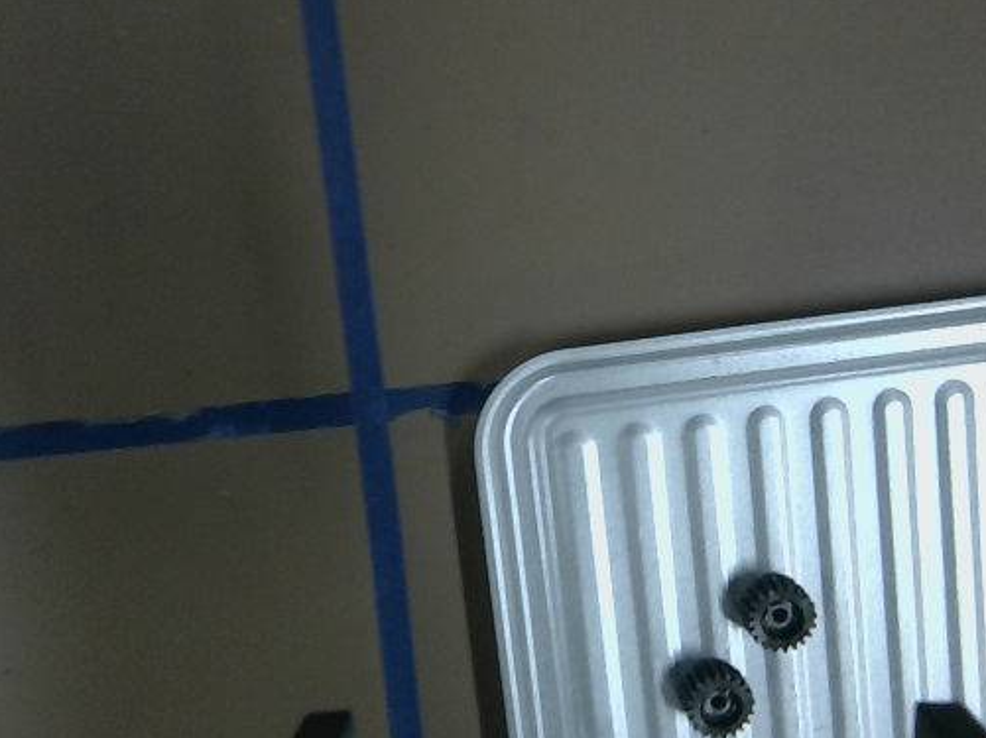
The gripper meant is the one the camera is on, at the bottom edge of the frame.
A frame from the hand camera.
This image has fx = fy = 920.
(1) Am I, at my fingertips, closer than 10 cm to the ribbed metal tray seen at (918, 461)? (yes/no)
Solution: No.
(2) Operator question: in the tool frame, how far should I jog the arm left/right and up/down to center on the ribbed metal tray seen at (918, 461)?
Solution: Right by 0.101 m, up by 0.023 m.
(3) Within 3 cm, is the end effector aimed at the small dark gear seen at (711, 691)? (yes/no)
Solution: No.
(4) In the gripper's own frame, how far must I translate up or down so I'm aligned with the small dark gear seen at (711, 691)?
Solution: Down by 0.048 m.
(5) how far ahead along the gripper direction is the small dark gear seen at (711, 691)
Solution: 0.123 m.
